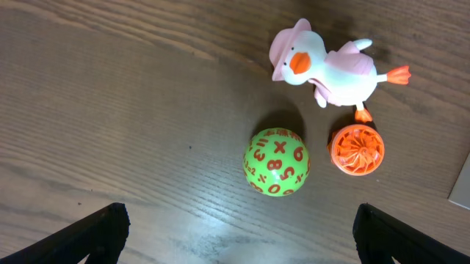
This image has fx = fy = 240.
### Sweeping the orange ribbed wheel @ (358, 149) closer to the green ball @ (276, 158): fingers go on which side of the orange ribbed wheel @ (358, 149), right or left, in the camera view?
Right.

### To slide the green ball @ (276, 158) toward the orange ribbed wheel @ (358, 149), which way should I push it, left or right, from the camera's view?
Right.

